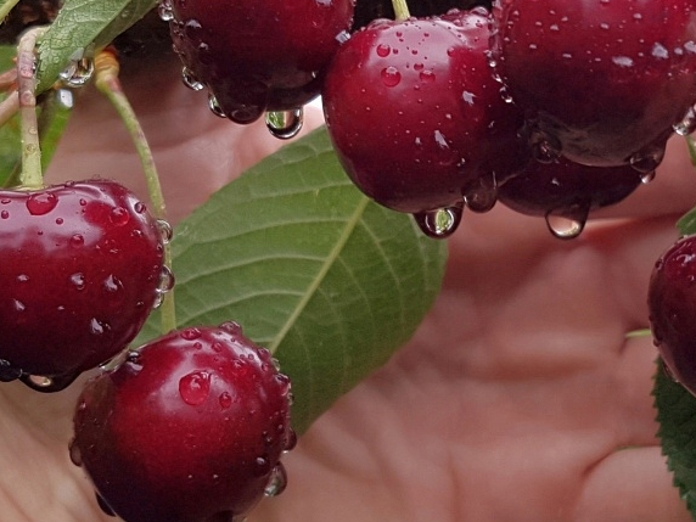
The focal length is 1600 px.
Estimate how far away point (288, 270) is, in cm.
21.2
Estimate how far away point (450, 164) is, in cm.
15.9
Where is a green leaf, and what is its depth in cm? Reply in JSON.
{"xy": [308, 270], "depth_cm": 21.3}
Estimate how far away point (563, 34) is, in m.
0.150
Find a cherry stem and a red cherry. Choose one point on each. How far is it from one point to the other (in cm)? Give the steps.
Cherry stem: at (145, 158), depth ~ 18.6 cm
Red cherry: at (40, 276), depth ~ 16.4 cm
Gap across the image ~ 1.4 cm
Depth gap = 18.6 - 16.4 = 2.2 cm
Straight-line distance = sqrt(gap across the image**2 + depth gap**2) = sqrt(1.4**2 + 2.2**2) = 2.6 cm
